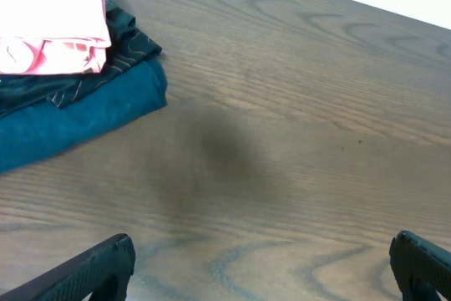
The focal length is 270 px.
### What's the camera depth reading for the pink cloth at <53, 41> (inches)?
about 9.8 in

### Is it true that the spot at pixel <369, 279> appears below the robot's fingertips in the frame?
yes

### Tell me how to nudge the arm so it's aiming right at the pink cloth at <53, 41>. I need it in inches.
left: 7.6 in; up: 2.1 in

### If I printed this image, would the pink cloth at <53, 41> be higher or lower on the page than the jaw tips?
higher

